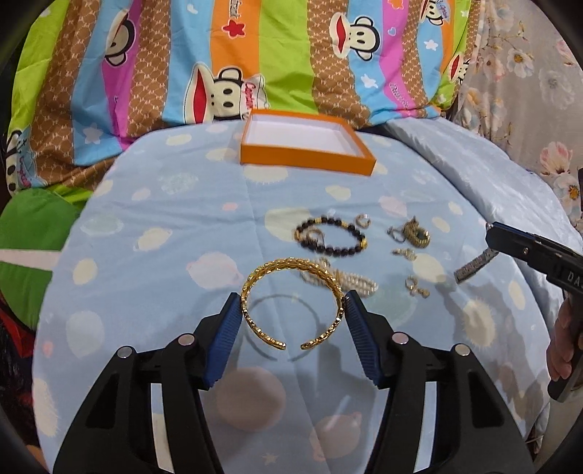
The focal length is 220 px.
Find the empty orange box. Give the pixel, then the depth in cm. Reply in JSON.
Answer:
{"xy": [306, 160], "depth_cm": 30.5}

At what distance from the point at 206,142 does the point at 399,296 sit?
372mm

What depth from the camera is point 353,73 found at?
0.532m

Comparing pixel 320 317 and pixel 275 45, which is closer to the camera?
pixel 320 317

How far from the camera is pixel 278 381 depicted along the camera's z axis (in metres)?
0.132

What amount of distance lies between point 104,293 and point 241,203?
0.580 feet

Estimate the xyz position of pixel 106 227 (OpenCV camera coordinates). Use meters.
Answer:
(-0.217, -0.011, 0.196)

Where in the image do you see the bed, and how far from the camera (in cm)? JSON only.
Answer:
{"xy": [164, 226], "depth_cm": 21.1}

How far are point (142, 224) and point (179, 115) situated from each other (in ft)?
1.210

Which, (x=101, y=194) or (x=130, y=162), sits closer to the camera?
(x=101, y=194)

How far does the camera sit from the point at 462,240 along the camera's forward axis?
0.262 m

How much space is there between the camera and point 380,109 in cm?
53.8

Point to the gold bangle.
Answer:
[293,303]

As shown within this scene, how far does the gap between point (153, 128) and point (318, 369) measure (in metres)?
0.582

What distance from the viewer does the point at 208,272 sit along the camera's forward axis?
0.602ft

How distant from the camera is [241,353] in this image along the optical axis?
14.2 centimetres

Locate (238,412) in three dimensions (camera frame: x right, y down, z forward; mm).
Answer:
(-35, 116, 112)

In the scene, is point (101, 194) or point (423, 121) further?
point (423, 121)

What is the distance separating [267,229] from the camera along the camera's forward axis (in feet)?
0.743

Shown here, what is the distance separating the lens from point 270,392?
0.126 meters
